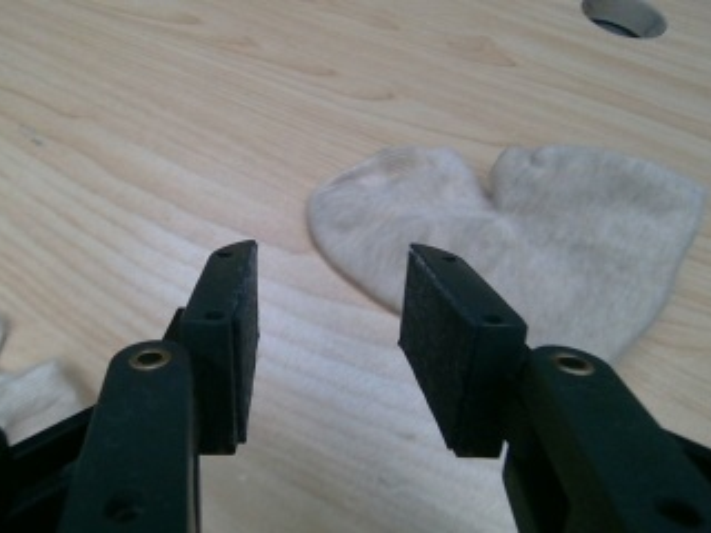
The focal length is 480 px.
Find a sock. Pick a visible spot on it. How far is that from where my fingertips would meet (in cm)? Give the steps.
Where the fingertips would meet: pixel (330, 294), depth ≈ 11.2 cm
Sock: pixel (576, 234), depth ≈ 17.0 cm
Ahead = object depth - fingertip depth = 17.0 - 11.2 = 5.8 cm
Right of the fingertips ≈ 9.1 cm
Down from the fingertips ≈ -1.8 cm
Total distance = √(ahead² + right² + down²) = √(5.8² + 9.1² + (-1.8)²) = 10.9 cm
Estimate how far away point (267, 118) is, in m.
0.227
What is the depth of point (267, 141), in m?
0.219
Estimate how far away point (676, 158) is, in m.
0.227
